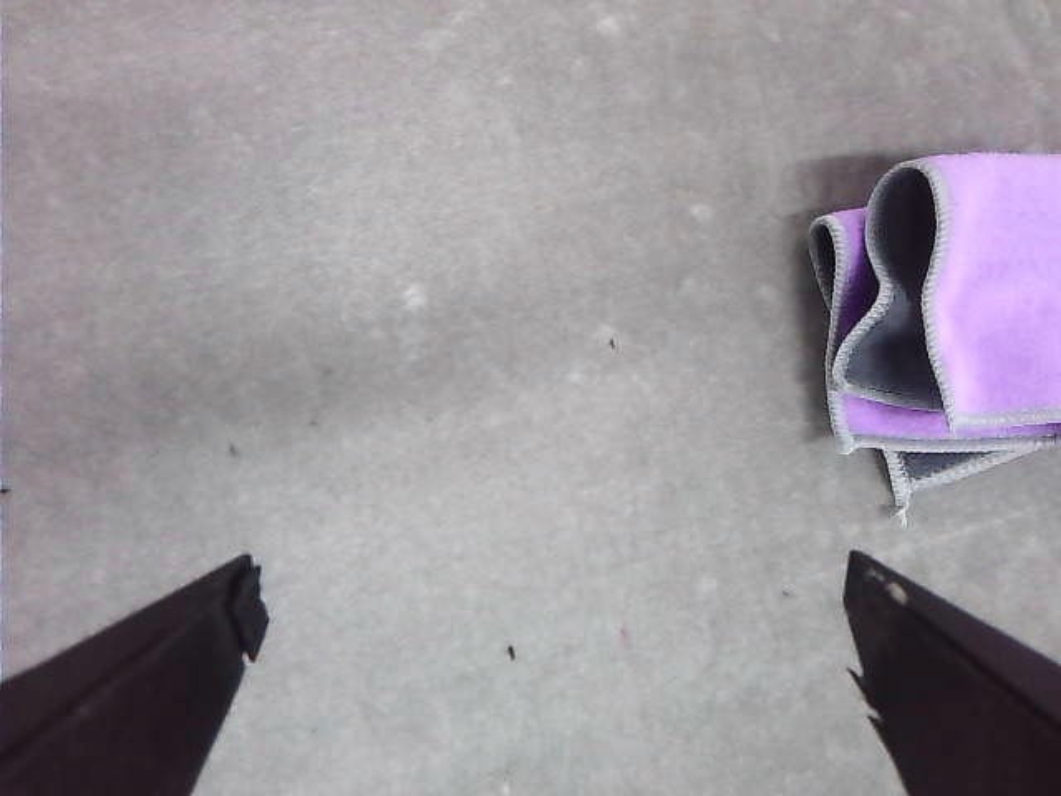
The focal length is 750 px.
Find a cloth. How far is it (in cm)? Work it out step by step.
Position in the image: (945, 317)
Edges: (935, 156), (935, 483)
Size in pixels = 483 - 156 = 327 px
Actual size: about 13.1 cm
Depth = focal length * actual size / size in pixels = 750 * 13.1 / 327 = 30.0 cm
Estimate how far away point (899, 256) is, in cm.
30.4
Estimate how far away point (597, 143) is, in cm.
31.6
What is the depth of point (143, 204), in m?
0.28
